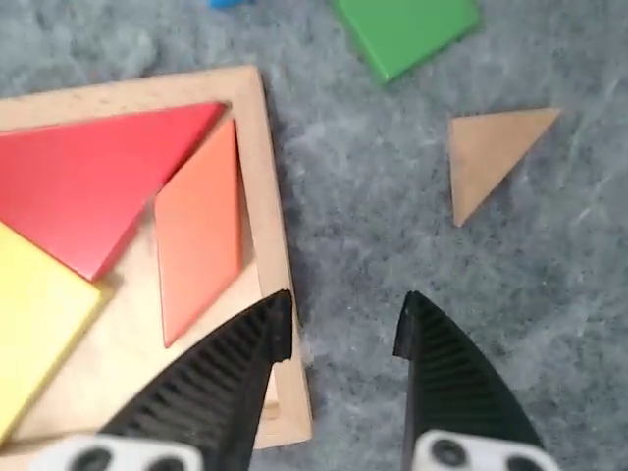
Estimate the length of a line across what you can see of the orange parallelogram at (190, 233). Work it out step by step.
Actual size ≈ 2.8 cm
Endpoints: (155, 234), (241, 232)
Size in the image = √((241 − 155)² + (234 − 232)²) = 86 px
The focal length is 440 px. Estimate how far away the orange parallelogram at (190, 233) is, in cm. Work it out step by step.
Distance = focal length × actual size ÷ size in the image = 440 × 2.8 ÷ 86 = 14.3 cm
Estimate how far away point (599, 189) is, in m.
0.15
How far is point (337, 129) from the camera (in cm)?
14.9
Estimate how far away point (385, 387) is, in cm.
15.9
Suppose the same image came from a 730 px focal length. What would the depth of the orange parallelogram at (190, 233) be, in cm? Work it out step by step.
Distance = focal length × actual size ÷ size in the image = 730 × 2.8 ÷ 86 = 23.8 cm
